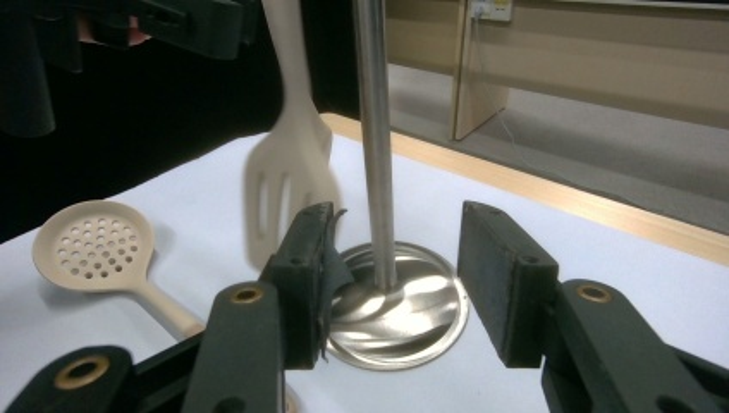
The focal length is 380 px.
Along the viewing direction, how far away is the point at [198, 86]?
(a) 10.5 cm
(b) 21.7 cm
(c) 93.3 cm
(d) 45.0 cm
(c) 93.3 cm
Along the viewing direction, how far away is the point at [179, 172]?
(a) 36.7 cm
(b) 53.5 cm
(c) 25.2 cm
(b) 53.5 cm
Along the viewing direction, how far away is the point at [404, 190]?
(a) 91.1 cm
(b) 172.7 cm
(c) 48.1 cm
(c) 48.1 cm
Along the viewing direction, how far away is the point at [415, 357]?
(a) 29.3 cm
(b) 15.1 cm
(a) 29.3 cm
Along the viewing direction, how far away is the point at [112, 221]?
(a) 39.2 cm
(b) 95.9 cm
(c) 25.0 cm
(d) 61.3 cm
(a) 39.2 cm
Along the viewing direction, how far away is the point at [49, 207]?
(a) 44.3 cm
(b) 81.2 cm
(b) 81.2 cm
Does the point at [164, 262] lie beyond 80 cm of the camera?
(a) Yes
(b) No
(b) No
